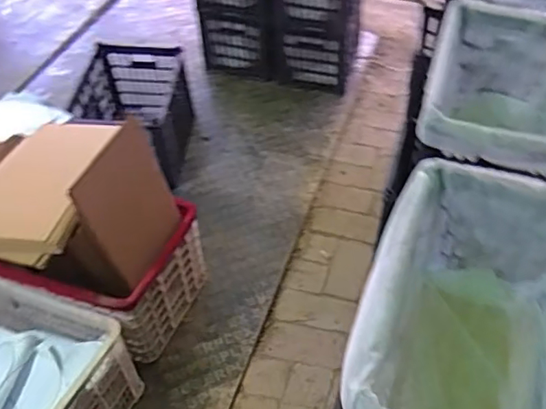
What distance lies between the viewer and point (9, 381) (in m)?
1.261

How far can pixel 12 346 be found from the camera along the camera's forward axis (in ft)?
4.318

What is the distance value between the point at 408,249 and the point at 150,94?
1.599 m

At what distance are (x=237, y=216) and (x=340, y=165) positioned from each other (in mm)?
429

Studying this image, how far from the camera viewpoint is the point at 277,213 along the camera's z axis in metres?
1.816

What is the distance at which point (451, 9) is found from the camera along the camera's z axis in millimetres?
1186

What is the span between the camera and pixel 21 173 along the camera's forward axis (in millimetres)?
1377

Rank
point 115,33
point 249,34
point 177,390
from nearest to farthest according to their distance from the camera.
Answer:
point 177,390
point 249,34
point 115,33

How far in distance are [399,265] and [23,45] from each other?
2327mm

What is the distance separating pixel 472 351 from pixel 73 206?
82.5 cm

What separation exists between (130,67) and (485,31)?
1.313 metres

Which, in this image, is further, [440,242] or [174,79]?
[174,79]

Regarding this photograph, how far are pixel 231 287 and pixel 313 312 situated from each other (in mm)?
251

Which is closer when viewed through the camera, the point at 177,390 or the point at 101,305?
the point at 101,305

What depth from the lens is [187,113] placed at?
2102 millimetres

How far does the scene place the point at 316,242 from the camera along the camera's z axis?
1734 mm

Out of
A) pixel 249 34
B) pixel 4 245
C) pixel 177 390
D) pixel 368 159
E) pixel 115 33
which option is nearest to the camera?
pixel 4 245

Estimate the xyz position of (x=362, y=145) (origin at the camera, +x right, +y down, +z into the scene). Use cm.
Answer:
(34.1, -21.8, 206.6)

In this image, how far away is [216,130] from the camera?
2.133 m

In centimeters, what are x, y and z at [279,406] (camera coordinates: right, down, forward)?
(1.4, 51.7, 135.1)

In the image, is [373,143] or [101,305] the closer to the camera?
[101,305]

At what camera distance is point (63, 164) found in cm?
136.9

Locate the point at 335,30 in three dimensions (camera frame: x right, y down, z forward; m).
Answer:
(0.250, -0.655, 2.169)
